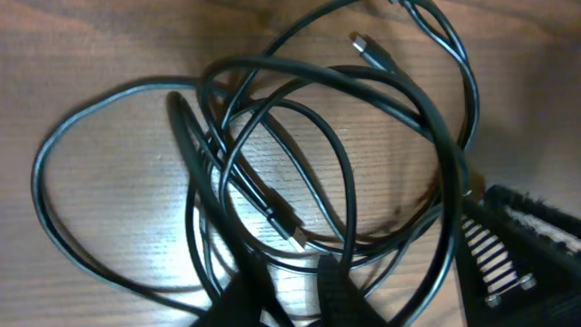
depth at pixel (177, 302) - 19 centimetres
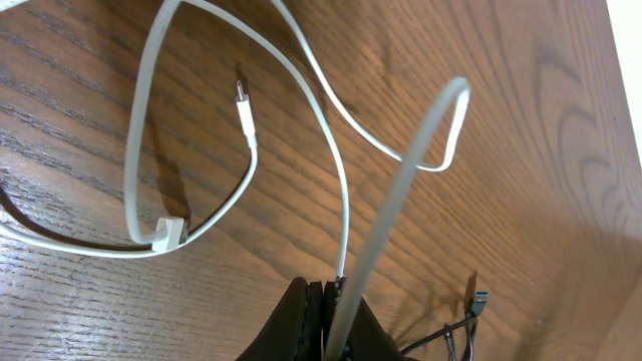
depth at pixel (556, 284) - 49 centimetres
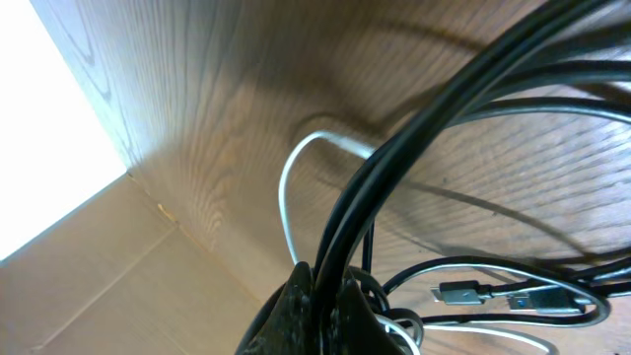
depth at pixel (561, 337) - 16 centimetres
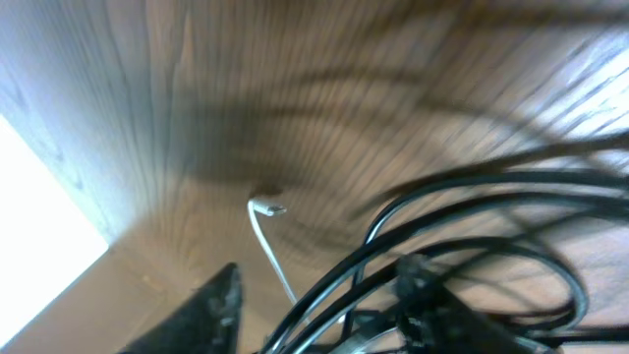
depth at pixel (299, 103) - 13 centimetres
